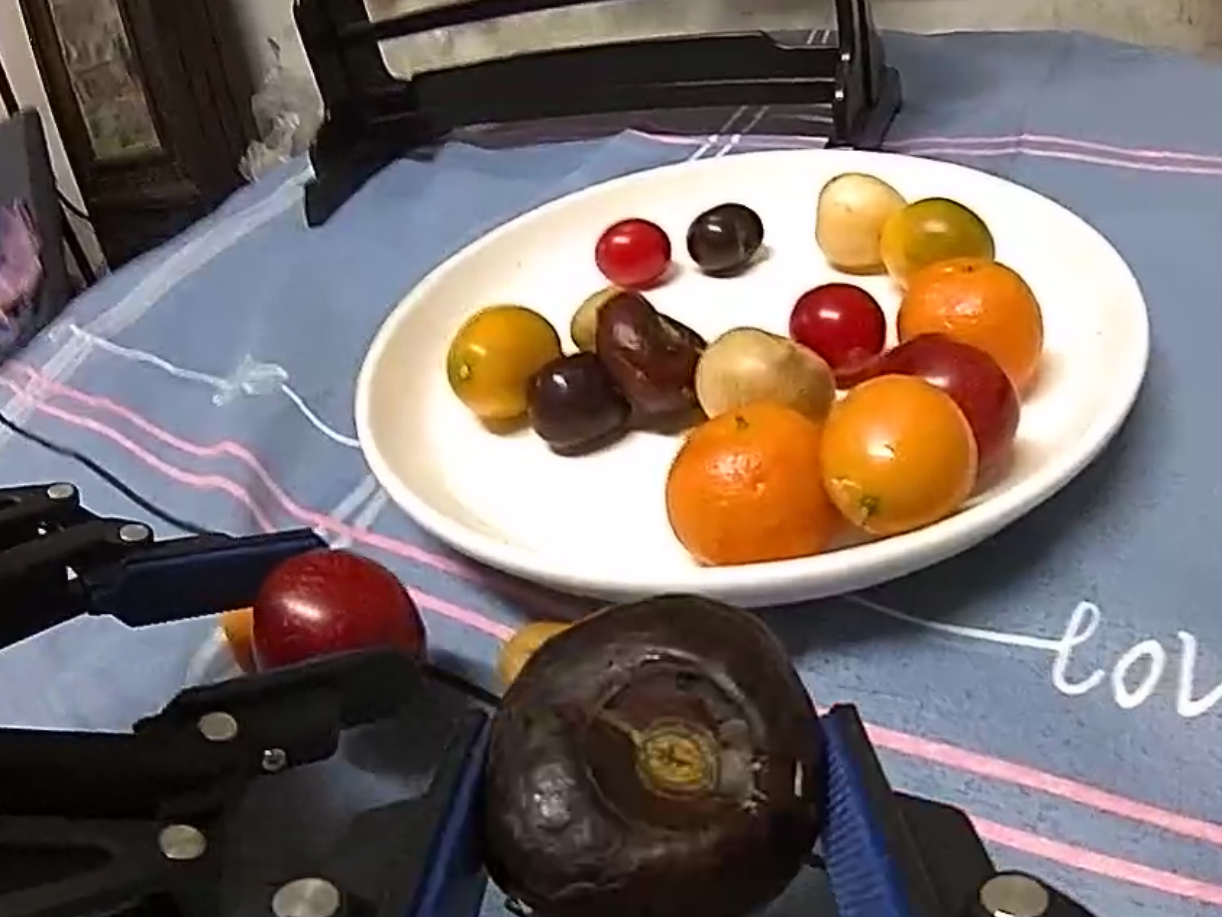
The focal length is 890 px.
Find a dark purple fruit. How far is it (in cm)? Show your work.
Location: (575, 406)
Edge pixels: (552, 360), (596, 448)
Apparent size = √((596 - 552)² + (448 - 360)²) = 98 px
Real size ≈ 3.0 cm
Depth = focal length × real size / apparent size = 890 × 3.0 / 98 = 27.2 cm
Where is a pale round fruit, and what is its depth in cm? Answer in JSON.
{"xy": [857, 203], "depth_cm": 30.9}
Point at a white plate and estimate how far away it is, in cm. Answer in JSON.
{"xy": [584, 523], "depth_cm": 25.3}
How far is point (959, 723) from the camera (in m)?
0.18
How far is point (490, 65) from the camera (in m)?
0.49
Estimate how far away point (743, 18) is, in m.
1.01
